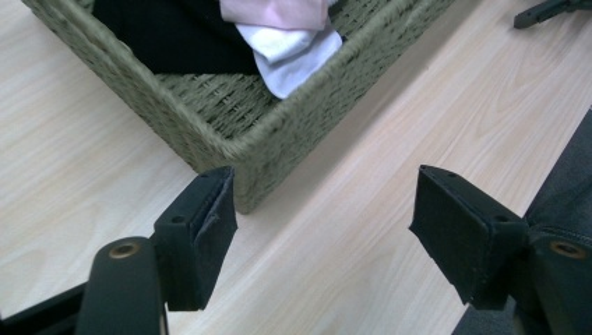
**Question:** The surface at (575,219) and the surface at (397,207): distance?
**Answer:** About 281 mm.

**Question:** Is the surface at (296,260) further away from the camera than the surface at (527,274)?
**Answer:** Yes.

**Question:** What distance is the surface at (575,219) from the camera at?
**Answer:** About 363 mm.

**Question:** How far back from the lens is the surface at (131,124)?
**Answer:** About 237 mm.

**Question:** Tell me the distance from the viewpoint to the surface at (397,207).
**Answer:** About 248 mm.

